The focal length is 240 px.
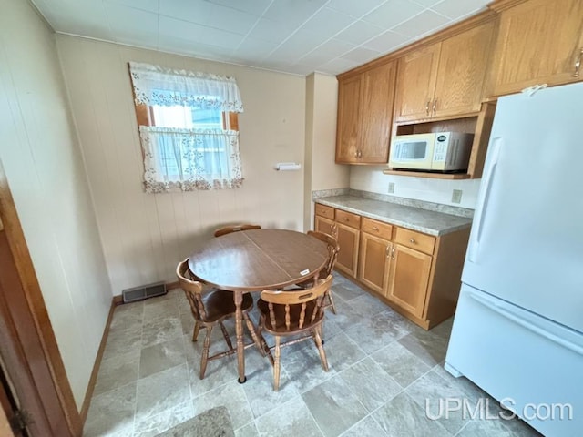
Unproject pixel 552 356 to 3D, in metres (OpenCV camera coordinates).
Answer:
(1.26, 0.67, 1.16)

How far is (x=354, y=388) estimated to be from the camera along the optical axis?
61.7 inches

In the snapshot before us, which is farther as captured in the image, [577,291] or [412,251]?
[412,251]

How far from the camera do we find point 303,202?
3350mm

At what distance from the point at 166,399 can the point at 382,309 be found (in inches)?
75.7

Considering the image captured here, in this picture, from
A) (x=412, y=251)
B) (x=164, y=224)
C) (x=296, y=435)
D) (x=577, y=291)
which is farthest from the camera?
(x=164, y=224)

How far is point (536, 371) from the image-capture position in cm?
122

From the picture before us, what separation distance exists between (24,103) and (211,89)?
1.51 meters

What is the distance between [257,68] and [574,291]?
306 centimetres

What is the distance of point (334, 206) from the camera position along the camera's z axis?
9.44ft

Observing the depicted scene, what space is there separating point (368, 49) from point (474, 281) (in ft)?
7.16

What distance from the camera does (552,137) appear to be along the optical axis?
1.07m

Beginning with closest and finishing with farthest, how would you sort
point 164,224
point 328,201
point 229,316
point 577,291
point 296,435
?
point 577,291, point 296,435, point 229,316, point 164,224, point 328,201

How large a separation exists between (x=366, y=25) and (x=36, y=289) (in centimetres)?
263

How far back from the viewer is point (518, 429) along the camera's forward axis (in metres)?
1.34

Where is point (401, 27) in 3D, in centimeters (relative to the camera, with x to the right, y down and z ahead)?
(86, -150, 188)

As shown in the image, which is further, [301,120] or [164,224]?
[301,120]

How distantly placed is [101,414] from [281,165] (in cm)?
262

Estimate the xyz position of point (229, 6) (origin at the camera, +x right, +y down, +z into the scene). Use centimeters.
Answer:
(-42, -143, 161)

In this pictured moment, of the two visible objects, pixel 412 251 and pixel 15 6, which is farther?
pixel 412 251

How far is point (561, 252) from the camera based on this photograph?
3.53 ft

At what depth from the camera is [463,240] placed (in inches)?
80.3

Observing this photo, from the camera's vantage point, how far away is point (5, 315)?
100cm
